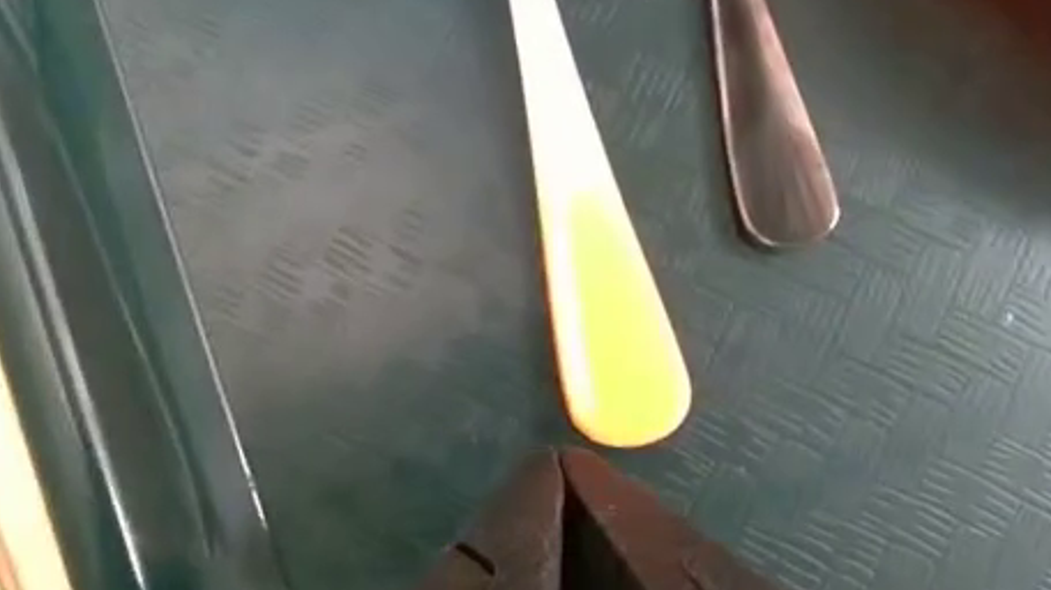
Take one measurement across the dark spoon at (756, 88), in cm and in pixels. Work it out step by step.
Real size ≈ 1.4 cm
Opposite edges: (718, 96), (797, 80)
Size in pixels = √((797 − 718)² + (96 − 80)²) = 81 px
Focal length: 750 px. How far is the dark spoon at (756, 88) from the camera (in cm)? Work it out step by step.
Depth = focal length × real size / size in pixels = 750 × 1.4 / 81 = 13.0 cm
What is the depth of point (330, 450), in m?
0.125
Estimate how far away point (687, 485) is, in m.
0.125
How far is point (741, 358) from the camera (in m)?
0.126
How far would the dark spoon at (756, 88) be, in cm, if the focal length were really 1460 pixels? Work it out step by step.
Depth = focal length × real size / size in pixels = 1460 × 1.4 / 81 = 25.2 cm
